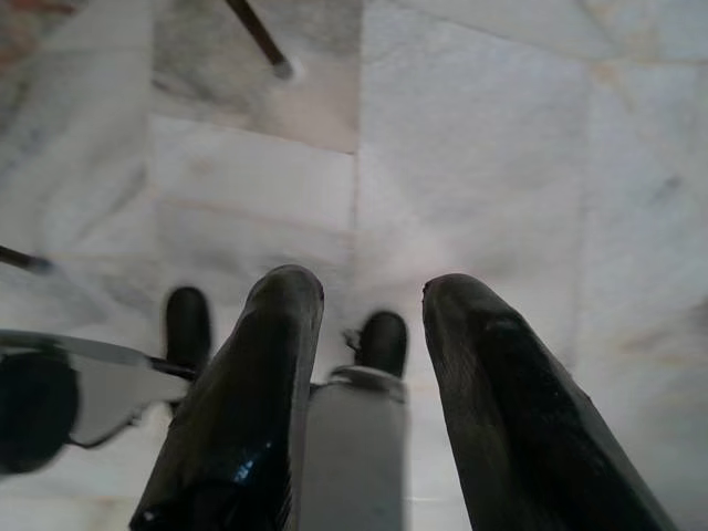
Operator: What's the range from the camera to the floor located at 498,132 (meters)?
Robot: 0.638 m
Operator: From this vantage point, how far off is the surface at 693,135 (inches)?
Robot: 24.9 in
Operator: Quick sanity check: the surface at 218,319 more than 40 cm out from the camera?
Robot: yes
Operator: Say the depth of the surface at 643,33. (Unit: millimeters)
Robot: 636 mm
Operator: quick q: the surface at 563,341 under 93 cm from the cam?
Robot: yes
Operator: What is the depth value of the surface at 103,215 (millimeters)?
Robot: 665 mm
